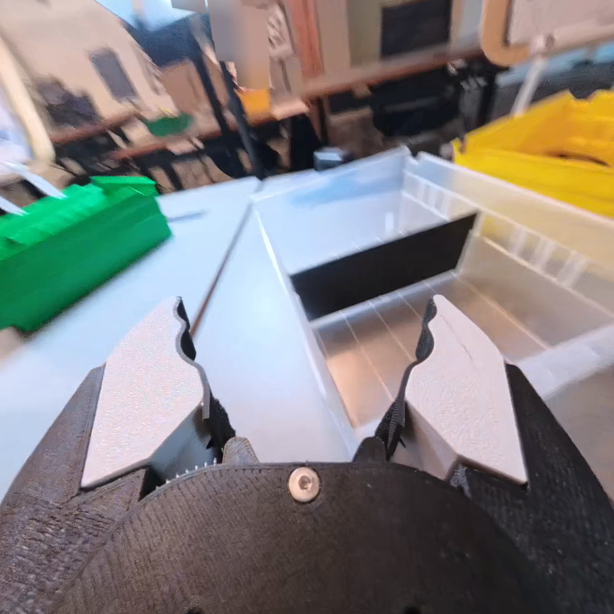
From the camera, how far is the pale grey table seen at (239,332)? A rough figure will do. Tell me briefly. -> The pale grey table seen at (239,332) is at a depth of 30 cm.
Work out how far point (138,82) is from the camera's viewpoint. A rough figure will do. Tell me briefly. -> The camera is separated from point (138,82) by 216 cm.
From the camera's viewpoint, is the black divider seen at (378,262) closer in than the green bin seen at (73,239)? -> Yes.
